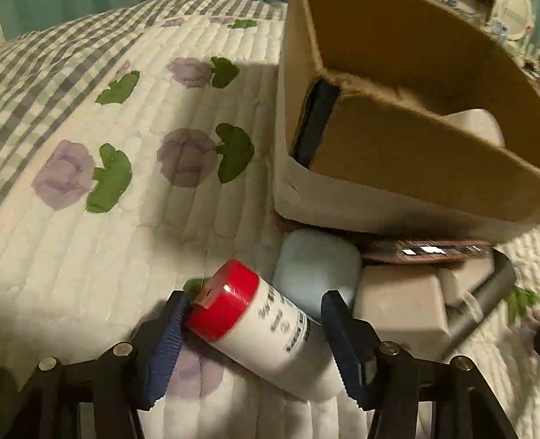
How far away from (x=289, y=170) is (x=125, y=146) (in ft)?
0.37

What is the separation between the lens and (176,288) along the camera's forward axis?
127 mm

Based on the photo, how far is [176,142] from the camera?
16.8 centimetres

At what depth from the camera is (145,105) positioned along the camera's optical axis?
6.81 inches

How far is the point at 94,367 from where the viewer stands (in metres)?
0.06

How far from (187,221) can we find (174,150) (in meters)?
0.05

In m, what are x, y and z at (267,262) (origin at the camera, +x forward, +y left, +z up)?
(0.154, 0.001, -0.025)

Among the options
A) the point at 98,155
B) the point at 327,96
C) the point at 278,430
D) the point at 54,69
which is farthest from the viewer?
the point at 54,69

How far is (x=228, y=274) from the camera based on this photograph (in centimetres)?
10.1

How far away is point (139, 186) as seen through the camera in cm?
14.5

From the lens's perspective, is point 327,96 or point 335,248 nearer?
point 327,96

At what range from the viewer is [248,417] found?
96 mm

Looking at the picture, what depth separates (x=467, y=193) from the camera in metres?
0.10

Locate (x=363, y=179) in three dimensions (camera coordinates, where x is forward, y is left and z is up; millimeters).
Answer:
(101, -37, 16)

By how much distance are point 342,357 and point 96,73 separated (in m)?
0.24

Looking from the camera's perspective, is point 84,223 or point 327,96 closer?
point 327,96

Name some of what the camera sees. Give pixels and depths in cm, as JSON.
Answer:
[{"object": "white quilted floral bedspread", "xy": [58, 261], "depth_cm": 9.5}, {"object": "red-capped white plastic bottle", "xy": [265, 325], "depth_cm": 9.7}]

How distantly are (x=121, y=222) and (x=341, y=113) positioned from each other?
0.12 meters
